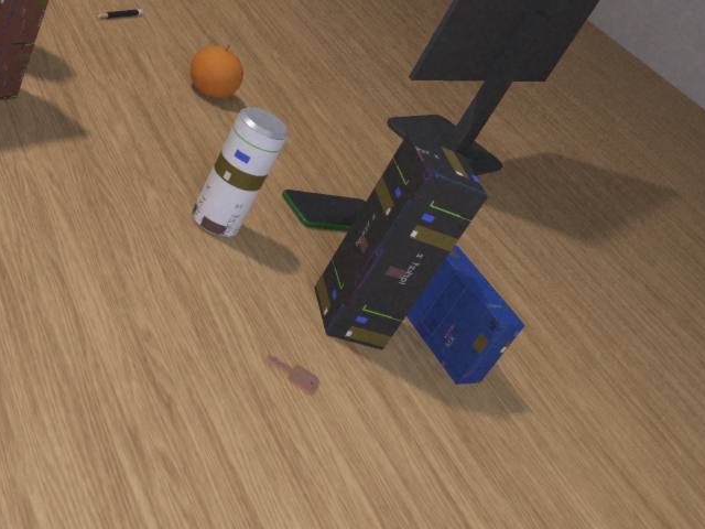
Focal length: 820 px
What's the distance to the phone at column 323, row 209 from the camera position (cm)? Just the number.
101.4

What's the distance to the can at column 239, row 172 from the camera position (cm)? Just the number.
81.9

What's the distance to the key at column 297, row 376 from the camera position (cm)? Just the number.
74.0

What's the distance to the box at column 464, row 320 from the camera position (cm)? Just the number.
85.9

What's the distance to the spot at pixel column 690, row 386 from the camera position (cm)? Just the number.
116.2

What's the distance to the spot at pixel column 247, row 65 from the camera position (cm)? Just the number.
130.0

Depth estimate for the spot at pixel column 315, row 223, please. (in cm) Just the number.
97.8

